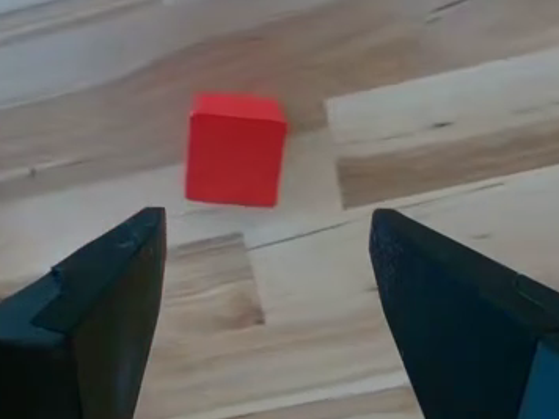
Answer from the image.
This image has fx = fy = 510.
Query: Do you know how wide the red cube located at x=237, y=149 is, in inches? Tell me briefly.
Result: Width-wise, the red cube located at x=237, y=149 comes in at 1.2 inches.
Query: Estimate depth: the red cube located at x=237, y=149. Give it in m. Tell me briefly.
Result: The red cube located at x=237, y=149 is at a depth of 0.156 metres.
